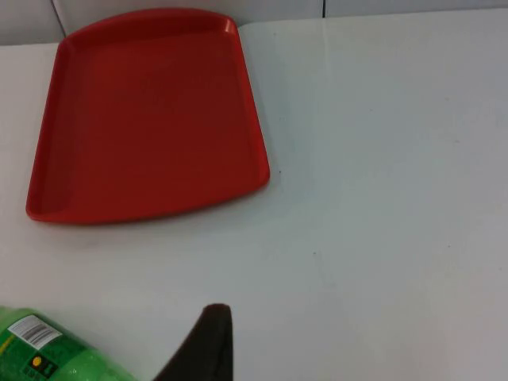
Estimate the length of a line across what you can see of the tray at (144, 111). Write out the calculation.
Actual size ≈ 25.5 cm
Opposite edges: (41, 131), (252, 97)
Size in pixels = √((252 − 41)² + (131 − 97)²) = 214 px
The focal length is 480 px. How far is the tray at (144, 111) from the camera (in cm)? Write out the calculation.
Distance from the camera = focal length × actual size / size in pixels = 480 × 25.5 / 214 = 57.2 cm
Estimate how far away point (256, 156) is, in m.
0.54
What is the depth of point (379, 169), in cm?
51.9
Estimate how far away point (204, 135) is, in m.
0.57
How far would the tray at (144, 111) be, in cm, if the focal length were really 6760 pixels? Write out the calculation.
Distance from the camera = focal length × actual size / size in pixels = 6760 × 25.5 / 214 = 805.5 cm
